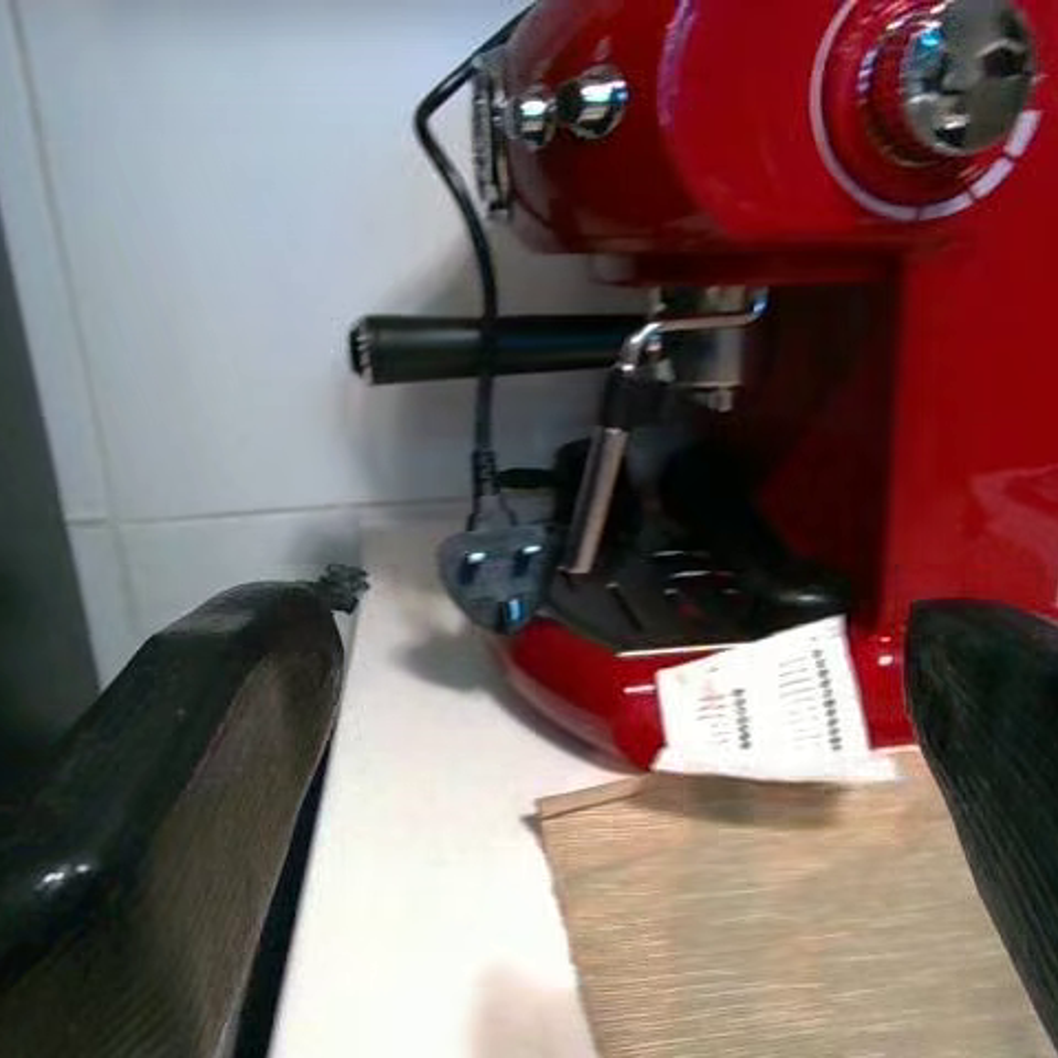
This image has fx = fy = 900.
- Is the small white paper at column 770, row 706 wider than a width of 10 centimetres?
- no
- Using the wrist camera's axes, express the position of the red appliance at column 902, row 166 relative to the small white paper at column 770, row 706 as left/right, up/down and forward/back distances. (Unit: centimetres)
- right: 2.8 centimetres, up: 16.6 centimetres, back: 4.5 centimetres
